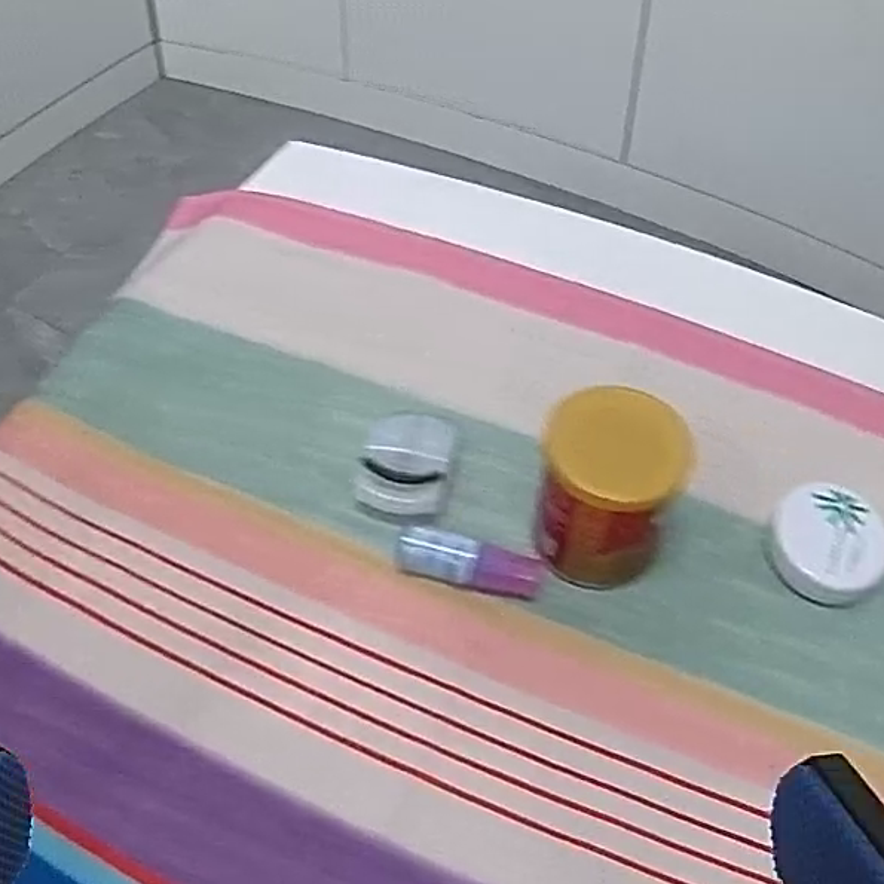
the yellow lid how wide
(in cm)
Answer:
approx. 5.7 cm
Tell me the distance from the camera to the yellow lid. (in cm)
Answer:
approx. 32.3 cm
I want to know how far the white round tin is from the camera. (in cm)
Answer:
approx. 35.9 cm
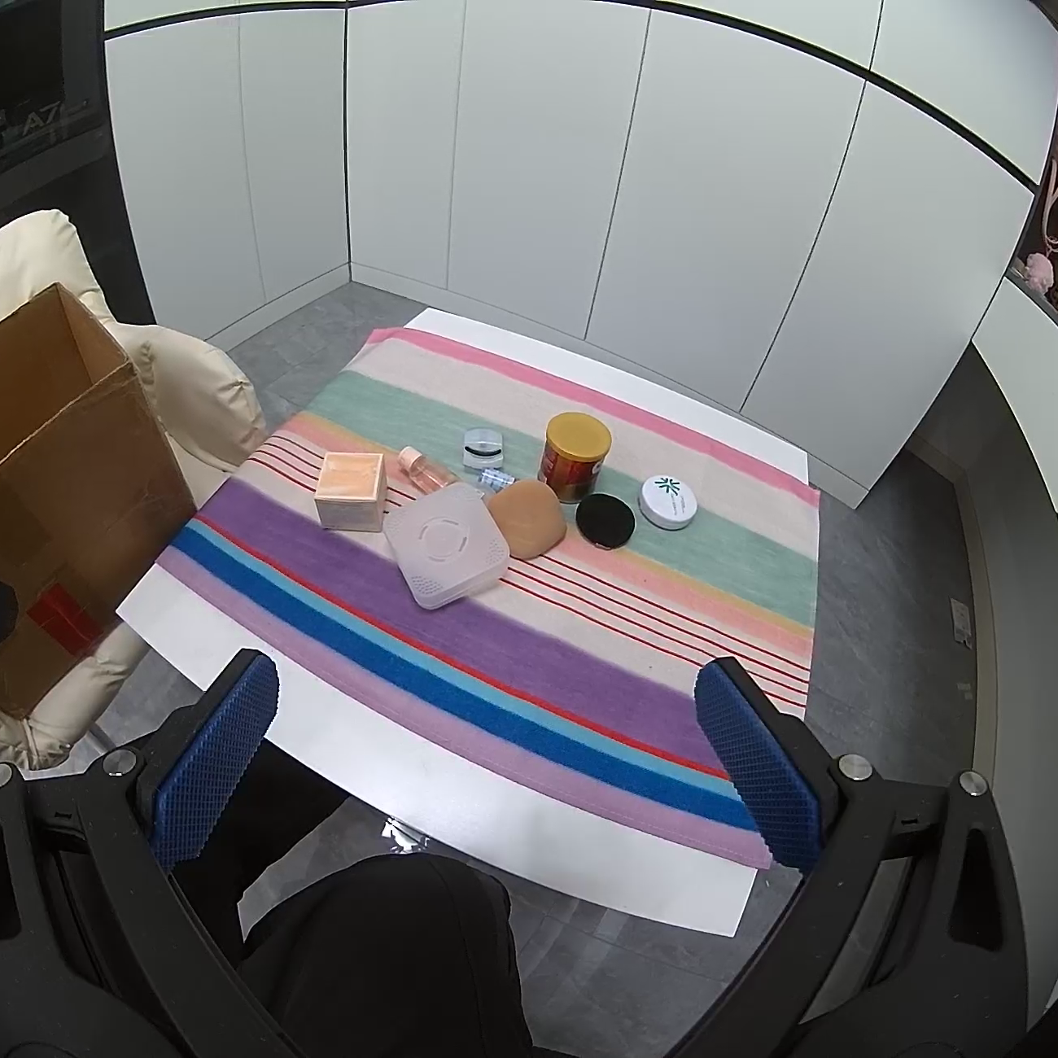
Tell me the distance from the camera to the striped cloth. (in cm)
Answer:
approx. 35.8 cm
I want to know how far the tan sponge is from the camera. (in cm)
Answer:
approx. 41.1 cm
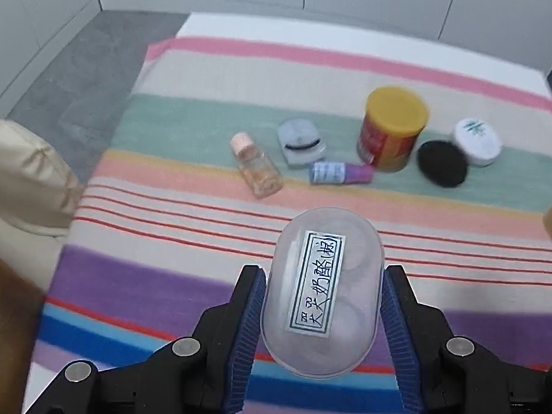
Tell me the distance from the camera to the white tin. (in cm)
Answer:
approx. 36.9 cm
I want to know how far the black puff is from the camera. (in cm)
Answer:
approx. 35.6 cm
